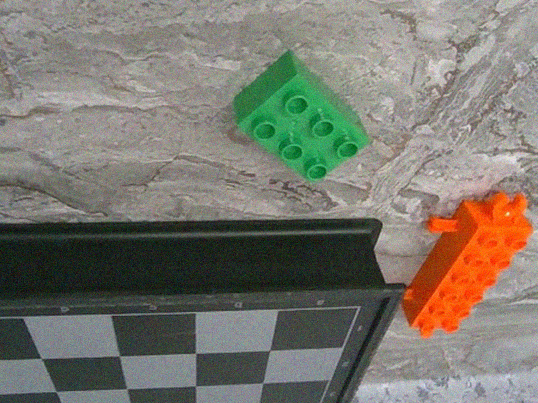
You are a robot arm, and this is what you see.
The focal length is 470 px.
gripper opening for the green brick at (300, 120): 33 mm
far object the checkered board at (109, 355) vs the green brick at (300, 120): The checkered board
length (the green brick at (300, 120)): 51 mm
